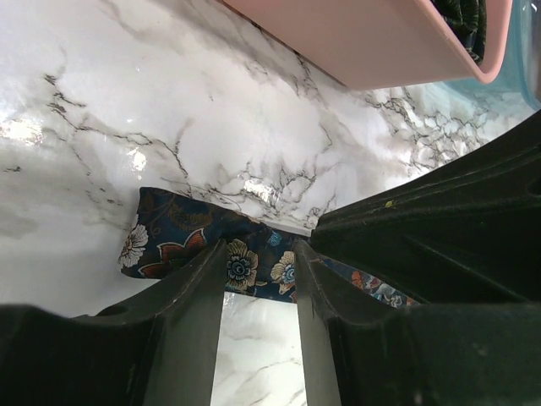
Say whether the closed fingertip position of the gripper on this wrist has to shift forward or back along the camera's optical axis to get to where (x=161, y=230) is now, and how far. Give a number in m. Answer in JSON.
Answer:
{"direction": "back", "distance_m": 0.018}

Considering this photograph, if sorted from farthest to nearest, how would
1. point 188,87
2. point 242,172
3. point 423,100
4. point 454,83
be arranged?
point 454,83 → point 423,100 → point 242,172 → point 188,87

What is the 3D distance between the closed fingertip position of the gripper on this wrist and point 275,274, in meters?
0.029

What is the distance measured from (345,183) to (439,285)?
0.395 ft

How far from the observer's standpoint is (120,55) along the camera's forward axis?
135 mm

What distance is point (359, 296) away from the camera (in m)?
0.084

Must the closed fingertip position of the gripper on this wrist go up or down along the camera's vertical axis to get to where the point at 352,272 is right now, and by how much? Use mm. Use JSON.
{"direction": "down", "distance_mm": 26}

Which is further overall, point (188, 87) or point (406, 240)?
point (188, 87)

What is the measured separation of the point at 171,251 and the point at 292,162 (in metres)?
0.098

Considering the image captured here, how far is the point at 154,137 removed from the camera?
0.147 metres

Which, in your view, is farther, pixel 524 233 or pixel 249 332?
pixel 249 332

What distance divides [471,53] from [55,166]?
0.201 meters

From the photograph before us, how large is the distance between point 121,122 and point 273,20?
8.9 centimetres

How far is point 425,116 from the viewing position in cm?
30.6

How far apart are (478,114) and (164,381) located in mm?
442

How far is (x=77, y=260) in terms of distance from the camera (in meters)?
0.131

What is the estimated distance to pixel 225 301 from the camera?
0.178 meters

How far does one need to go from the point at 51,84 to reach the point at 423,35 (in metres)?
0.152

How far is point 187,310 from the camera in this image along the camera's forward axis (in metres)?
0.081

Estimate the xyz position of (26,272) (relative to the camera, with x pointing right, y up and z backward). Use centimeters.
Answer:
(-9.0, -2.4, -12.0)

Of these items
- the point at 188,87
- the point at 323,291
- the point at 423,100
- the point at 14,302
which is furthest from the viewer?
the point at 423,100

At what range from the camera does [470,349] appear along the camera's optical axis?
3.1cm

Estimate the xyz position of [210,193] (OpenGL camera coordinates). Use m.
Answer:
(-0.032, 0.007, -0.167)

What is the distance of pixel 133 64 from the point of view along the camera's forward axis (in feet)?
0.453

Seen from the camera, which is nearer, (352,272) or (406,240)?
(406,240)

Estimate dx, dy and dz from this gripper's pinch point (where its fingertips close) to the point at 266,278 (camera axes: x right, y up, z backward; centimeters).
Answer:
(0.3, -1.8, -2.0)

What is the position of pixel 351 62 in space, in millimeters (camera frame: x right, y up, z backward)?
(45, 82, -187)
